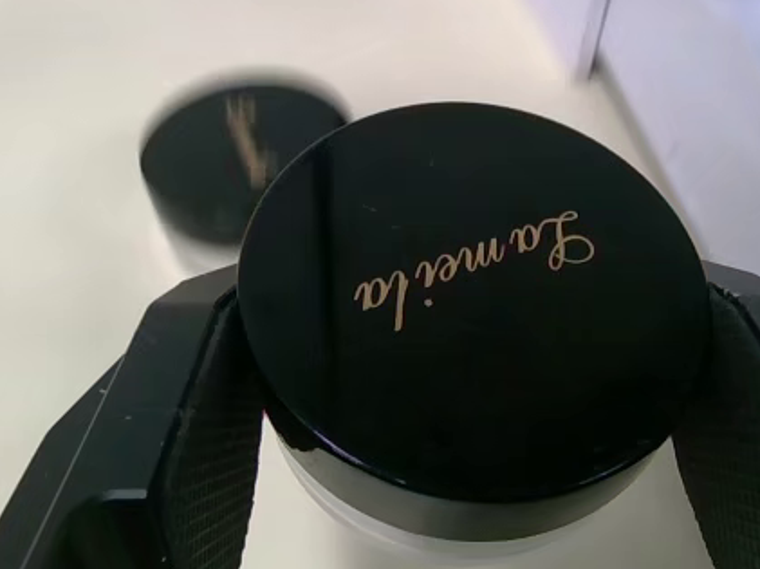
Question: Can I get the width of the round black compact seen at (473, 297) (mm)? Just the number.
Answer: 50

